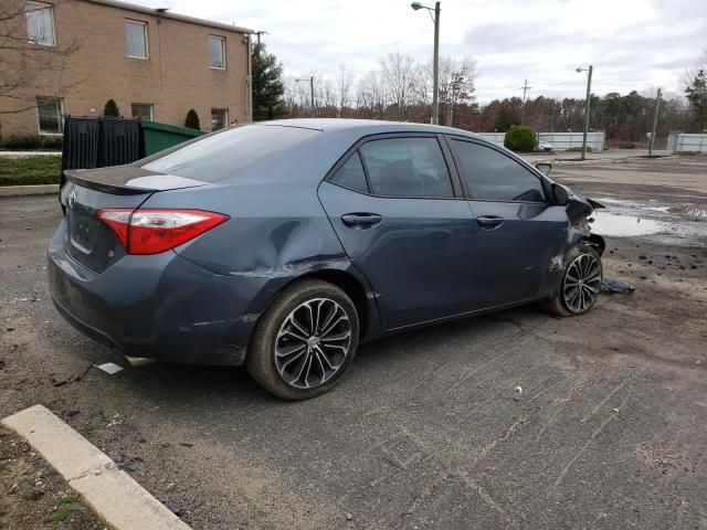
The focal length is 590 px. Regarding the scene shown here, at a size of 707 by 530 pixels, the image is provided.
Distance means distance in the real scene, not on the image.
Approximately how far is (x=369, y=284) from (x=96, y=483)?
1.79 meters

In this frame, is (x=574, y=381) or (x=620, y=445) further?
(x=574, y=381)

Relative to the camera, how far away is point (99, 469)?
261 centimetres

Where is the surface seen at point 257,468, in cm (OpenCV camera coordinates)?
(-44, 94, 275)

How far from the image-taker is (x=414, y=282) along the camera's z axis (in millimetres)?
3803

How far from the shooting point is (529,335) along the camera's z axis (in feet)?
15.4

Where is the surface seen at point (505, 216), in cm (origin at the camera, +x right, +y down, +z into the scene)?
(110, -35, 432)

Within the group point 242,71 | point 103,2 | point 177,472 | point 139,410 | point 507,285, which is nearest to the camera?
point 177,472

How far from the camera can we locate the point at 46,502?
2.41 m

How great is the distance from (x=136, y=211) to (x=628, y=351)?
3541 mm

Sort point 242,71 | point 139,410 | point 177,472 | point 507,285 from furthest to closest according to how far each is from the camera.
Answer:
1. point 242,71
2. point 507,285
3. point 139,410
4. point 177,472

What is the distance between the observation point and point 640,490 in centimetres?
267

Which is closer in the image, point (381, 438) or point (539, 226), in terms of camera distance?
point (381, 438)

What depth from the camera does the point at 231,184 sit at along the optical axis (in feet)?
10.4

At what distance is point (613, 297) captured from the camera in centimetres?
582

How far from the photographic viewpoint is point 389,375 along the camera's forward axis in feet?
12.6

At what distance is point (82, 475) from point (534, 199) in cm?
363

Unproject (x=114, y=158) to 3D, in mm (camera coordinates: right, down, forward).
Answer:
(-4037, -1800, 10031)

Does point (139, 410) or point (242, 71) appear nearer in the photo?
point (139, 410)

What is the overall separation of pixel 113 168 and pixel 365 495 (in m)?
2.60

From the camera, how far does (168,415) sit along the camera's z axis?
10.5 ft

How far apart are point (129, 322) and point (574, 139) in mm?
65572

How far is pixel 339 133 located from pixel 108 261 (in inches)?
61.1
